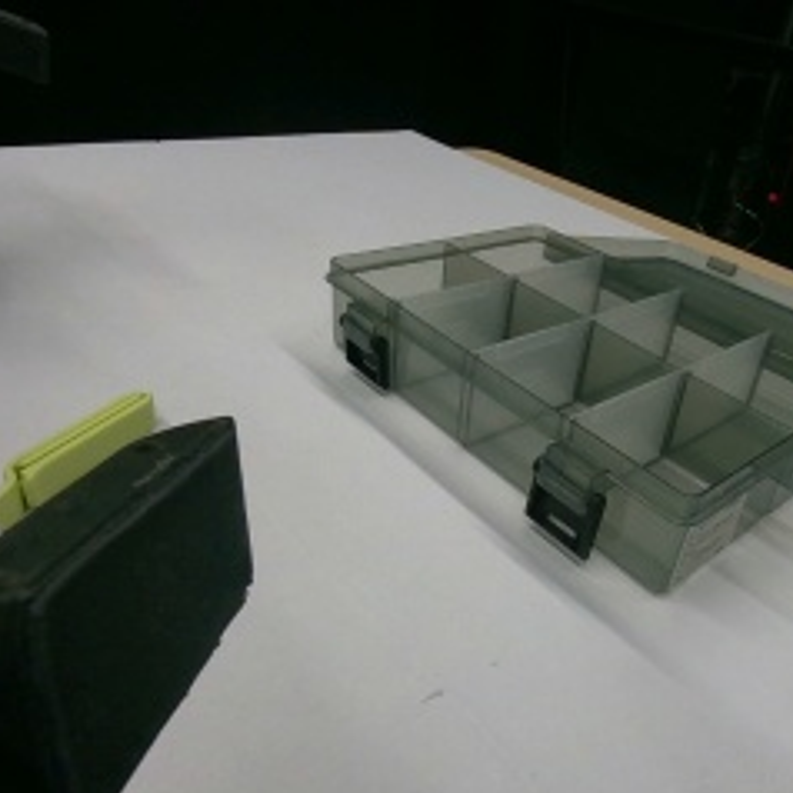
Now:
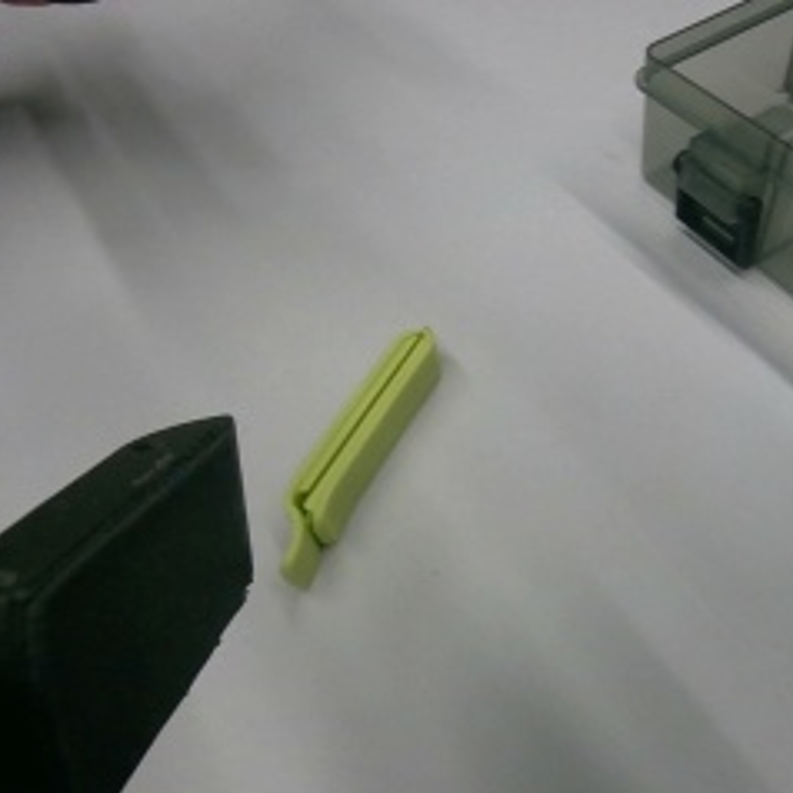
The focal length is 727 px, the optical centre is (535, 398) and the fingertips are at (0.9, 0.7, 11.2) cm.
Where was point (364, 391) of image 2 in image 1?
[86, 414]
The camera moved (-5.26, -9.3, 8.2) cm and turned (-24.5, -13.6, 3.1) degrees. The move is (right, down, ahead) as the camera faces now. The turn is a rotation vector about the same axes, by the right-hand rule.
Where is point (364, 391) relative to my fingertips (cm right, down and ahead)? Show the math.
In image 1: (86, 414)
Lens distortion: small
Without the rotation = (86, 414) rotated by (24.5, 13.6, -3.1) degrees = (269, 121)
Parallax in y = 121 - 391 = -270 px
Pixels from centre = 121 - 398 = -277 px
Depth = (focal length · move down - pixels from centre · move ahead) / parallax = (727 · (-9.3) - (-277) · 8.2) / (-270) = (-6761.1 - (-2271.4)) / (-270) = -4489.7 / (-270) = 16.6 cm
Right of the camera = (x - centre x) · depth / focal length = (364 - 535) · 16.6 / 727 = -3.9 cm
Down from the camera = (y - centre y) · depth / focal length = (391 - 398) · 16.6 / 727 = -0.2 cm
From the fingertips = (right, down, depth) - fingertips = (-3.9, -0.2, 16.6) - (0.9, 0.7, 11.2) = (-4.8, -0.9, 5.4) cm
Between the fingers? no
